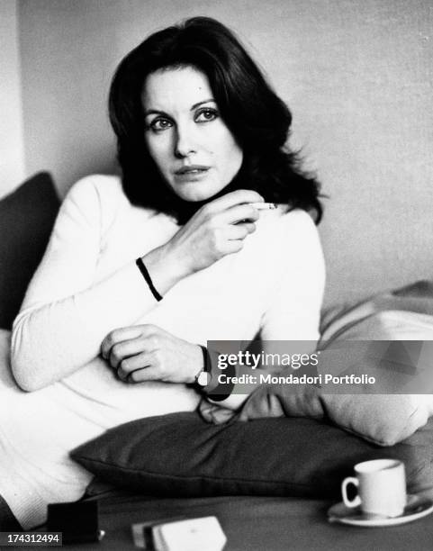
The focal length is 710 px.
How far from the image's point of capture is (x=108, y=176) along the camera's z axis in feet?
4.12

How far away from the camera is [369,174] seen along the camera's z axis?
4.39 ft

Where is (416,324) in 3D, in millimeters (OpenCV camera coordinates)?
(292, 72, 1036)

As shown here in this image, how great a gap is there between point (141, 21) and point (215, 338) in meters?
0.76

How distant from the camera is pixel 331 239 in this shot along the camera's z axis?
1.40 m

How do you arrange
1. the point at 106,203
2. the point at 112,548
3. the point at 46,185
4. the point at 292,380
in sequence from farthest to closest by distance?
the point at 46,185, the point at 106,203, the point at 292,380, the point at 112,548

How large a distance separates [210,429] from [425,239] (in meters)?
0.55

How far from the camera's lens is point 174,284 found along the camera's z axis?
41.1 inches

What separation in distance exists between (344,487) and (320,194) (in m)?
0.70

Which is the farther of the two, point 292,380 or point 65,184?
point 65,184

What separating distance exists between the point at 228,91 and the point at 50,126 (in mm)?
682

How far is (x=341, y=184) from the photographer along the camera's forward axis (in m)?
1.38

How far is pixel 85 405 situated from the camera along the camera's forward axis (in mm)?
1102

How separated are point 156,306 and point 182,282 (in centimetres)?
6

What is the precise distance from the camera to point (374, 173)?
133cm

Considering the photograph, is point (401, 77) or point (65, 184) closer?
point (401, 77)

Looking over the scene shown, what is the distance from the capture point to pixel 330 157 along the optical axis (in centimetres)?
138

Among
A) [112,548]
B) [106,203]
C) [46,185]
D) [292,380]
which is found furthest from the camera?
[46,185]

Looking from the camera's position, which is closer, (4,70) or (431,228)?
(431,228)

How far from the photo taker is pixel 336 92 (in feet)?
4.46

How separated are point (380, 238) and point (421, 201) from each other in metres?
0.10

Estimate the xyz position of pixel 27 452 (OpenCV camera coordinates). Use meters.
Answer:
(-0.28, 0.27, 1.07)

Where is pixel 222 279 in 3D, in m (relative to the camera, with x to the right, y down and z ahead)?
(0.01, 0.01, 1.19)
